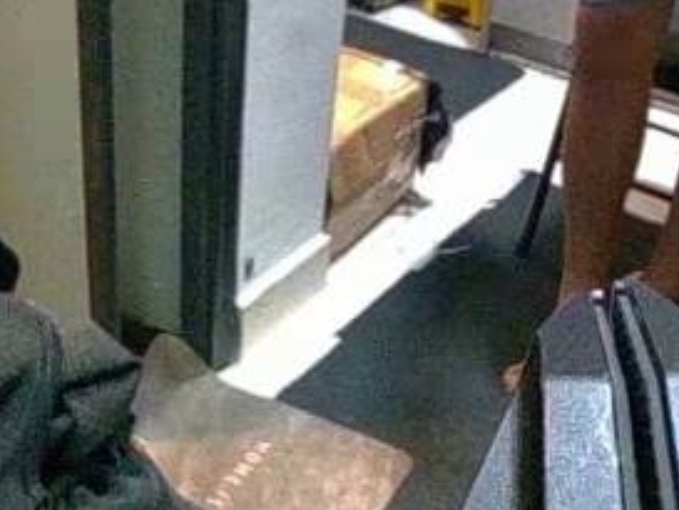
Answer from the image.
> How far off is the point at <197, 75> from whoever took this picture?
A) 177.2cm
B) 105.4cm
B
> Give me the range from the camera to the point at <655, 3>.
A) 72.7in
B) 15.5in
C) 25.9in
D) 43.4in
D
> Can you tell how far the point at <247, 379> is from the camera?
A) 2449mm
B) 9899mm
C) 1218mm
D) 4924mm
C
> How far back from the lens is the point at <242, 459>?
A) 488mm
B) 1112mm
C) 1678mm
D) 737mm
B
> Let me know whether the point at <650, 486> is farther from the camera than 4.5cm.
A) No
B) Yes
B
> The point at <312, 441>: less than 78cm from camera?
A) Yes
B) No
B
